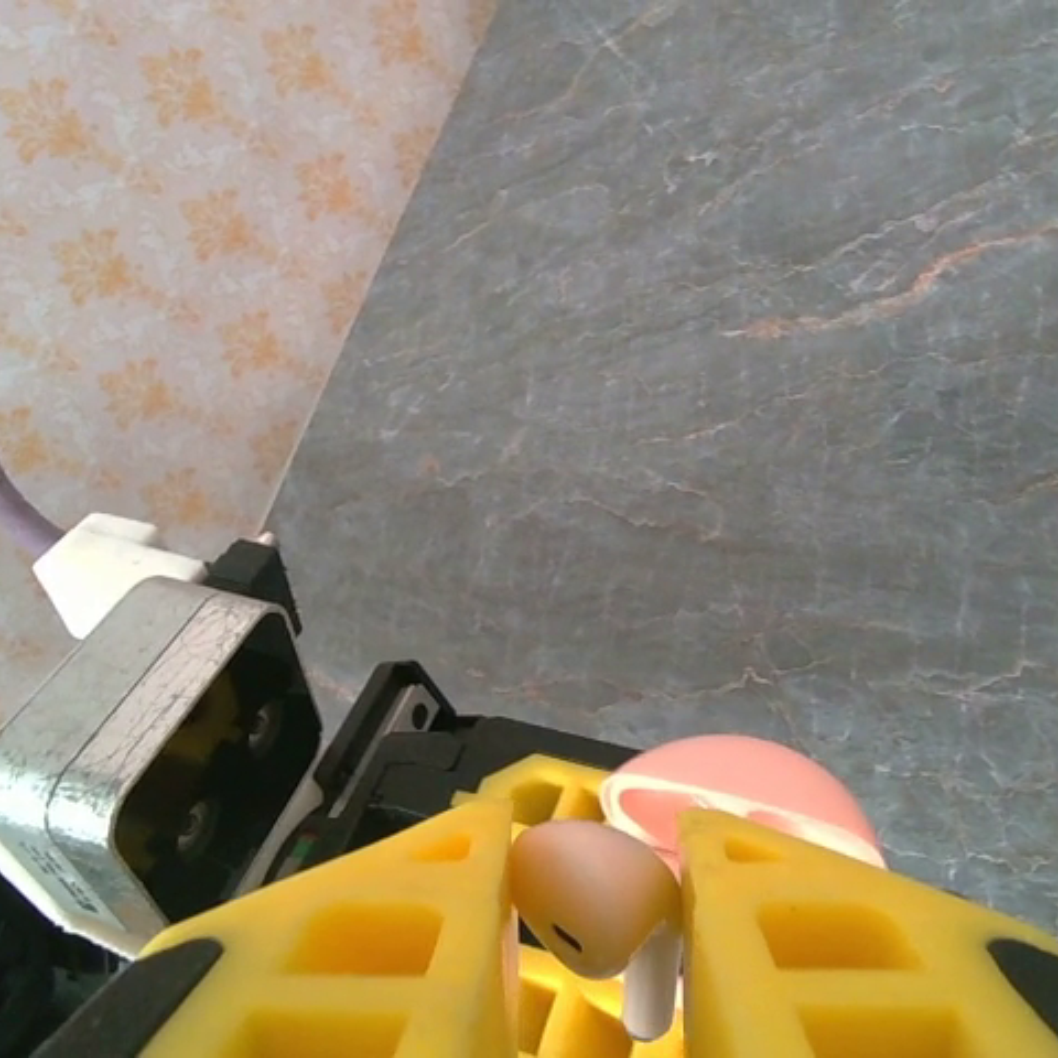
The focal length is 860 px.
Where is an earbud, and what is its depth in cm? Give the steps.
Position in the image: (596, 893)
Endpoints: (563, 962), (662, 865)
Apparent span = √((662 − 563)² + (962 − 865)²) = 139 px
Physical span ≈ 1.4 cm
Depth = focal length × physical span ÷ apparent span = 860 × 1.4 ÷ 139 = 8.7 cm
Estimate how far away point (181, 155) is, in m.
0.630
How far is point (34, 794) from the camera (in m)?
0.107
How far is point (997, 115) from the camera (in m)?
0.362
